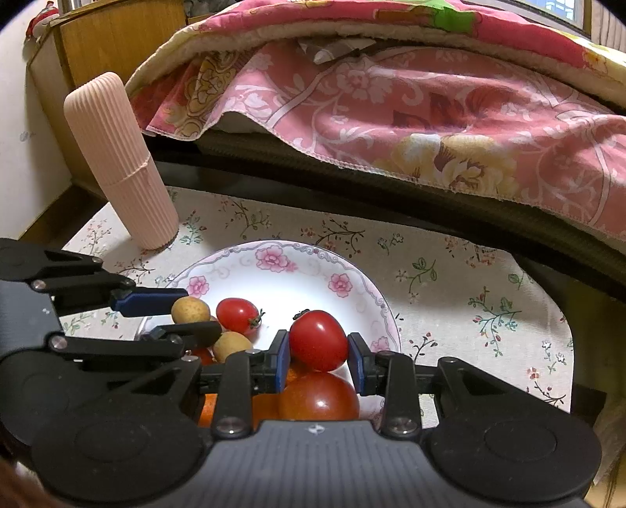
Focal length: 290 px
> Need depth of pixel (355, 147) from the camera.
[1] 25.2 centimeters
[2] 17.1 centimeters
[3] 54.5 centimeters
[4] 37.0 centimeters
2
> What's the distance from my viewpoint to pixel (414, 392)?
[1] 7.1 centimeters
[2] 11.2 centimeters
1
> Pixel (89, 305) or pixel (396, 56), farther from camera?
[1] pixel (89, 305)
[2] pixel (396, 56)
2
